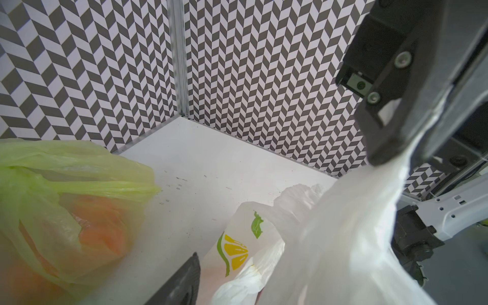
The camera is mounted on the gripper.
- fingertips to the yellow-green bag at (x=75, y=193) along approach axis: 0.121 meters
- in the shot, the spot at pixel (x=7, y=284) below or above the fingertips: below
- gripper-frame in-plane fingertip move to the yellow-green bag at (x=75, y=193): 0.241 meters left, 0.047 meters down
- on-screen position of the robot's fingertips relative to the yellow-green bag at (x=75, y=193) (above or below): below
